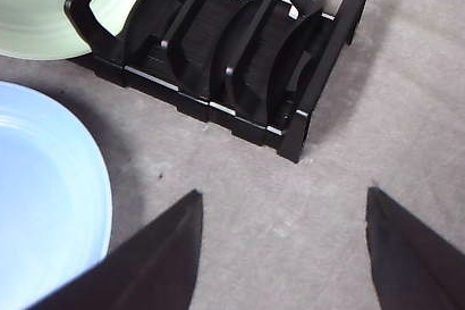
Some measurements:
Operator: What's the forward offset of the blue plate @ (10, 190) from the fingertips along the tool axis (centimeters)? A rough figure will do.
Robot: 18
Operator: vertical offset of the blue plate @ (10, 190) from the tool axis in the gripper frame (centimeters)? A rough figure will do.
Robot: down by 11
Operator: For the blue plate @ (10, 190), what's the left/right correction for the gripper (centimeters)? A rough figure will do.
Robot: left by 18
